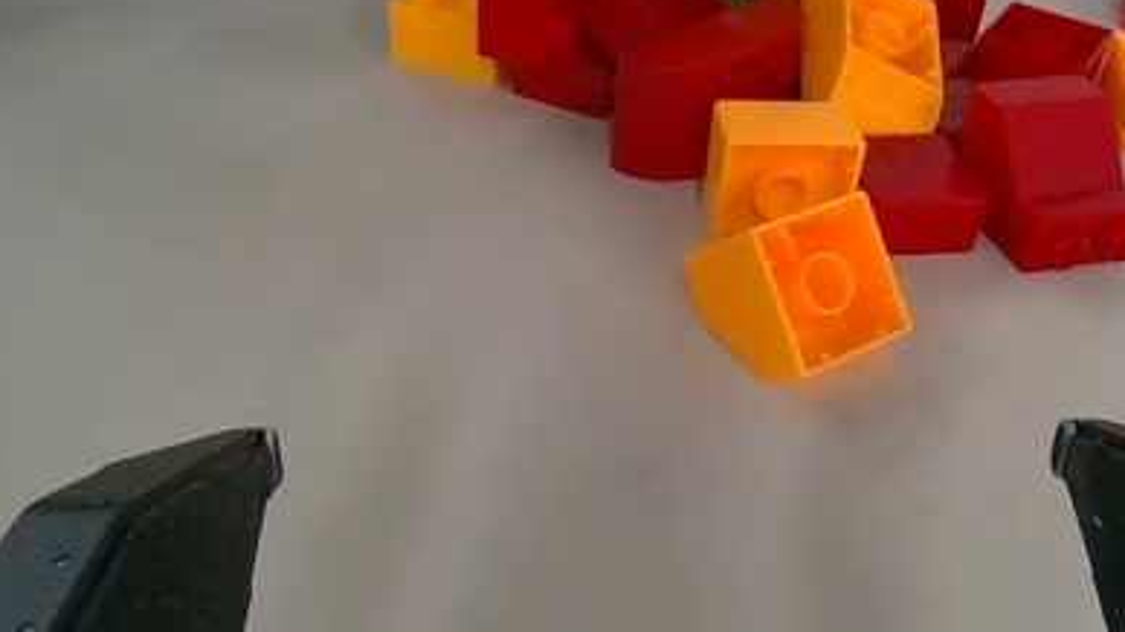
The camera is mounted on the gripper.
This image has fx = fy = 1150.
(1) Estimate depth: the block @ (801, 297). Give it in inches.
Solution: about 8.9 inches
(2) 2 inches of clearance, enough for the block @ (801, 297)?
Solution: yes
